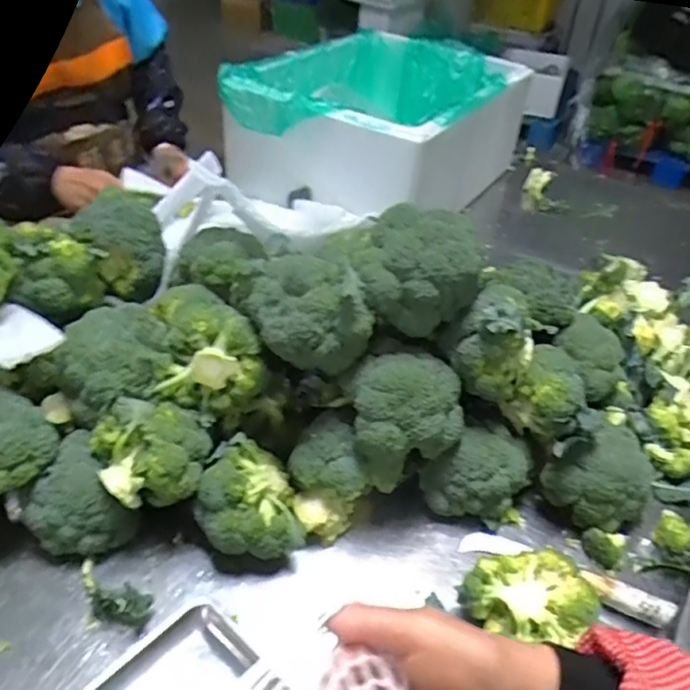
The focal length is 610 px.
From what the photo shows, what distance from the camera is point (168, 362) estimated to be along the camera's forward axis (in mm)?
629

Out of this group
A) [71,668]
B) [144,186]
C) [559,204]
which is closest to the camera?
[71,668]

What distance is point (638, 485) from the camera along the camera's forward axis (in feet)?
2.105

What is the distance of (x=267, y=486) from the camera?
624 mm

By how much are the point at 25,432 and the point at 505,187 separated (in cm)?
104.0

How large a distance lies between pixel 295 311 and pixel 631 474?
393 millimetres

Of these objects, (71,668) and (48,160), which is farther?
(48,160)

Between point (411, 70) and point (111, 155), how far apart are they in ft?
2.398

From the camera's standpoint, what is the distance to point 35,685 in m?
0.538

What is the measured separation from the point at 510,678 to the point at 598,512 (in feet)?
1.255

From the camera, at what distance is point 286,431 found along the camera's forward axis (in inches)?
28.20

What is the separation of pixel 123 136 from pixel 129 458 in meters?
0.709

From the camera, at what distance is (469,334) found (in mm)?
619

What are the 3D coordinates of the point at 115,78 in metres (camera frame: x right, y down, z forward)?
(-0.395, -0.459, 1.055)

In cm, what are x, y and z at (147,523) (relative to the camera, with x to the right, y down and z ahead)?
(-20.5, 18.5, 63.5)

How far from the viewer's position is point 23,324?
2.037ft

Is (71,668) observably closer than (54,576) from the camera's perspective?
Yes

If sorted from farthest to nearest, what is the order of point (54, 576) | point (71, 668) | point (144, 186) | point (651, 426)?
point (144, 186), point (651, 426), point (54, 576), point (71, 668)

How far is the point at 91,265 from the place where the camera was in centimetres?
69.8

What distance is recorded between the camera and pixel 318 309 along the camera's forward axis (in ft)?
1.871

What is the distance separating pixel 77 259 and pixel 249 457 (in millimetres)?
297

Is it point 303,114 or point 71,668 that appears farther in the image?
point 303,114

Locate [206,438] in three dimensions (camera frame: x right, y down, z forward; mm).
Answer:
(-142, 96, 627)
